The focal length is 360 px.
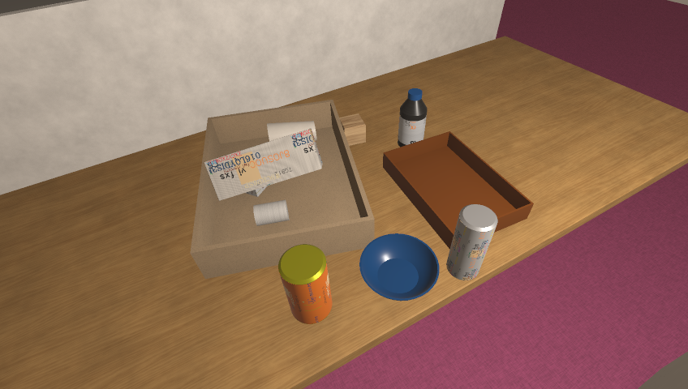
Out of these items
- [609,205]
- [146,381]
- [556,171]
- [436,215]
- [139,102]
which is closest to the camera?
[146,381]

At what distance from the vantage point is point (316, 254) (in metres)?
0.499

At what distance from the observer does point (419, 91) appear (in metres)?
0.770

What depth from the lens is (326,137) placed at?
0.894m

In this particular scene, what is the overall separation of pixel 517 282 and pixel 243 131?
125.5 cm

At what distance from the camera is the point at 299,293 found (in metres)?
0.488

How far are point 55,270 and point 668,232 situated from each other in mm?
2225

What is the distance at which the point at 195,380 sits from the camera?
506mm

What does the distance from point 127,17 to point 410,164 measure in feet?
2.232

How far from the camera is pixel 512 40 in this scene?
49.07 inches

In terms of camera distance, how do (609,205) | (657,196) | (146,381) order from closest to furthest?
(146,381)
(609,205)
(657,196)

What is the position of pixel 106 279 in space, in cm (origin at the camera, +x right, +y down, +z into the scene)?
(-41.6, 14.9, 63.3)

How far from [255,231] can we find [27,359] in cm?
38.2

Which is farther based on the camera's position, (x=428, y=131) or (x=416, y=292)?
(x=428, y=131)

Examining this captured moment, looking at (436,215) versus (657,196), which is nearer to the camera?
(436,215)

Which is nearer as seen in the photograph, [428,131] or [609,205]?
[609,205]

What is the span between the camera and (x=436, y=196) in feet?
2.401

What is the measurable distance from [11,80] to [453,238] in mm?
912

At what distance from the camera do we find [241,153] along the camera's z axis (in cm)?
67.2

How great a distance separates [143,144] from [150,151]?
67mm

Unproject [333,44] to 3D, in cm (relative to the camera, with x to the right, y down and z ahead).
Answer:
(-3.1, -42.7, 103.0)

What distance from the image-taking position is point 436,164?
0.803 metres

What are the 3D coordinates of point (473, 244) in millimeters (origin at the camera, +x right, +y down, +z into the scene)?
(188, 73, 525)
